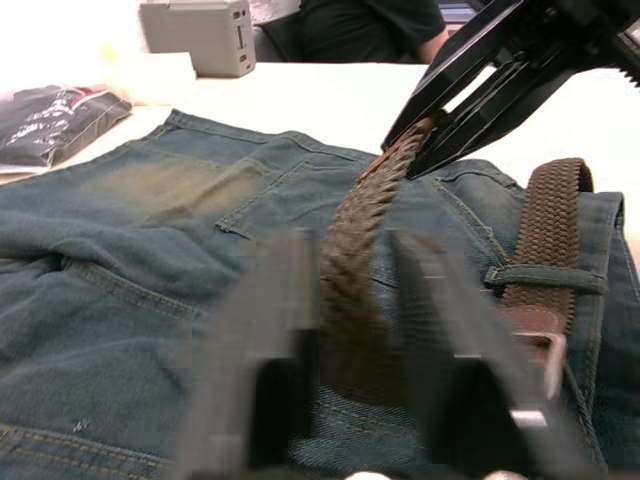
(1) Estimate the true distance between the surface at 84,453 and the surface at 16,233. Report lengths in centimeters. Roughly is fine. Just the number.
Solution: 20
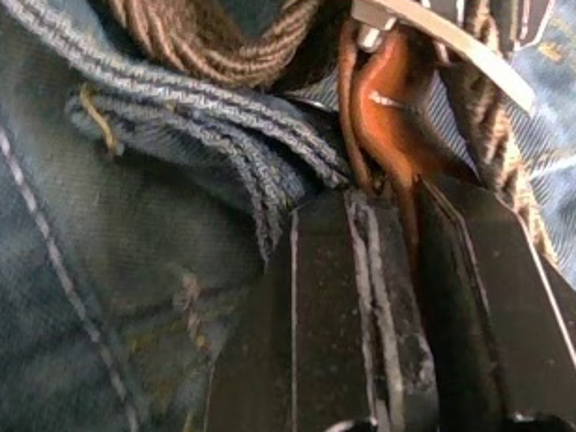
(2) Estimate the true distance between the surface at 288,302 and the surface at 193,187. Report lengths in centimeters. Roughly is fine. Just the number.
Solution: 5
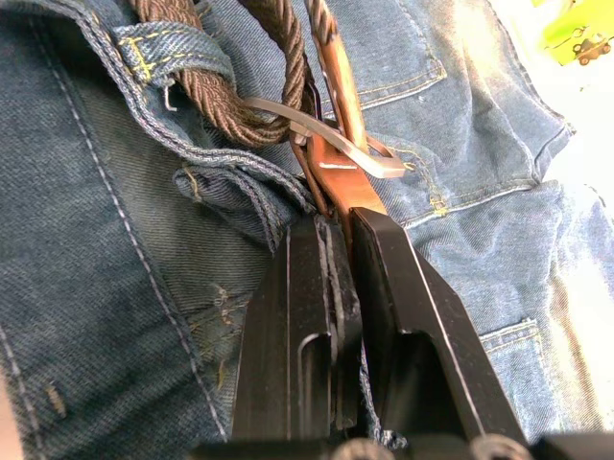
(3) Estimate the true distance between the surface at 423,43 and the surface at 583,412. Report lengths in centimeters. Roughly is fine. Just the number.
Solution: 24
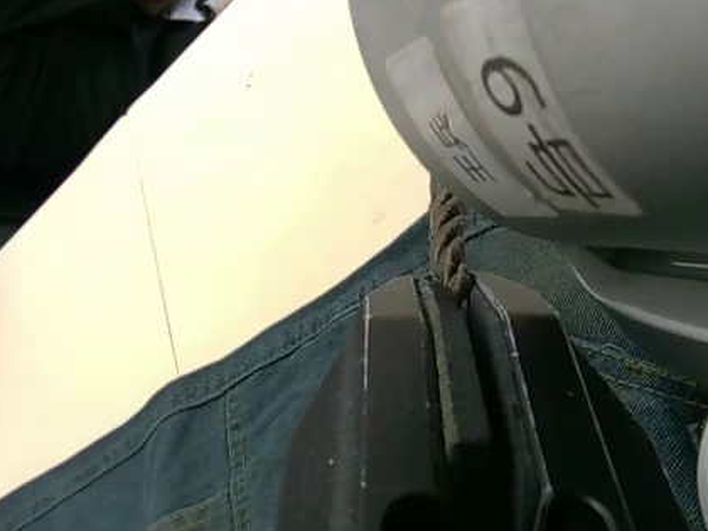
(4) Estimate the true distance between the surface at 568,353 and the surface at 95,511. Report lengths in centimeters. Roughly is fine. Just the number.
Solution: 37
